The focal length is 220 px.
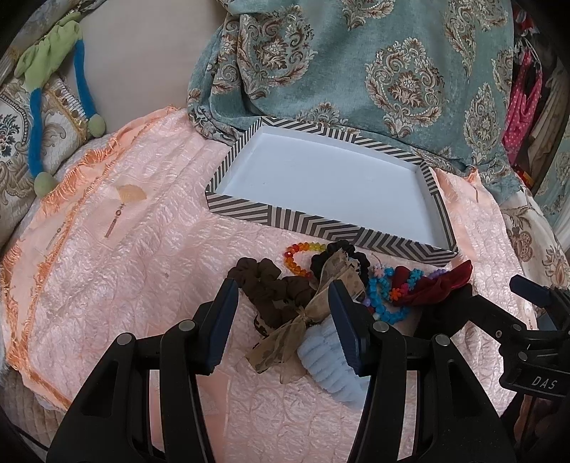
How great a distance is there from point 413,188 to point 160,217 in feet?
1.317

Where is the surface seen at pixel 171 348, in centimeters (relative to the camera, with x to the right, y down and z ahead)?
(-3.8, 4.0, 6.1)

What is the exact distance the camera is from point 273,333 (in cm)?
15.7

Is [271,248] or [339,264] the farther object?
[271,248]

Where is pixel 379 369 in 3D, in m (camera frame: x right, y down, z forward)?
(0.030, 0.042, 0.054)

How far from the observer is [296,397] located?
5.65 inches

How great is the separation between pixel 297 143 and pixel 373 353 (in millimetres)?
375

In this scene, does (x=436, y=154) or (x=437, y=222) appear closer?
(x=437, y=222)

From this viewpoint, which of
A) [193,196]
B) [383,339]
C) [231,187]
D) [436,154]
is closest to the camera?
[383,339]

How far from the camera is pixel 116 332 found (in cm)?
14.7

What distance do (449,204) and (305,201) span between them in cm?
29.5

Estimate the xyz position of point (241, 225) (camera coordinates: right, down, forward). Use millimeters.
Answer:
(-48, -10, 255)

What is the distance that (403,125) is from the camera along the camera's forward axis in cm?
39.6

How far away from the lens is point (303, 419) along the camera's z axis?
0.131 m

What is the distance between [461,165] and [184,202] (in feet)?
2.225

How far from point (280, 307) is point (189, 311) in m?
0.083

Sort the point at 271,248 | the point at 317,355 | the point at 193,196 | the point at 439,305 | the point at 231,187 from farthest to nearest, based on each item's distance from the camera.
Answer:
the point at 231,187 → the point at 193,196 → the point at 271,248 → the point at 439,305 → the point at 317,355

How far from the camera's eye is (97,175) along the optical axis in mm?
283

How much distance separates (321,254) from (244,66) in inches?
14.69

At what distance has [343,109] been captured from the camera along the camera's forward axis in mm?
387

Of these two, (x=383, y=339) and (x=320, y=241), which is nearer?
(x=383, y=339)

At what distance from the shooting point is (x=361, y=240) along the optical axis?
0.239 m

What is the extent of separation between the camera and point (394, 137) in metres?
0.411
